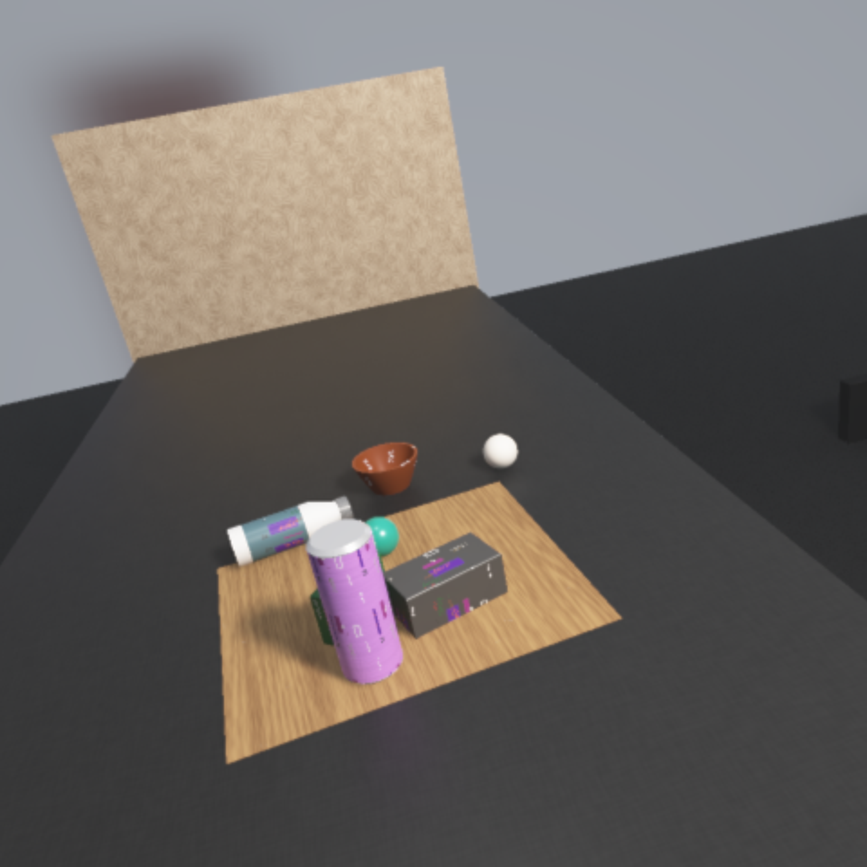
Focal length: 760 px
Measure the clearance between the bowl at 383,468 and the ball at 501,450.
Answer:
Around 83mm.
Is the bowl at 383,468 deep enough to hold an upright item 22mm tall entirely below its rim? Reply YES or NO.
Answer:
YES.
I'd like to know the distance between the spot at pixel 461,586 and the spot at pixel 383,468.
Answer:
Around 331mm.
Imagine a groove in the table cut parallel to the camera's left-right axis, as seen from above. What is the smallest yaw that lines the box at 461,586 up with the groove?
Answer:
Around 29 deg.
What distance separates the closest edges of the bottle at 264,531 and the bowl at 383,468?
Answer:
Around 46mm.
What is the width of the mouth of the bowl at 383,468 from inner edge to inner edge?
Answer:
Around 77mm.
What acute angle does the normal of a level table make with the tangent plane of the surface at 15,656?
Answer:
Around 90 deg.
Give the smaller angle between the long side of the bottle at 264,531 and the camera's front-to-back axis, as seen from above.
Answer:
Around 73 deg.
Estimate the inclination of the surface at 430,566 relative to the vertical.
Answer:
Around 90 deg.
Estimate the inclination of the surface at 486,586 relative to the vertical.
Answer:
Around 0 deg.
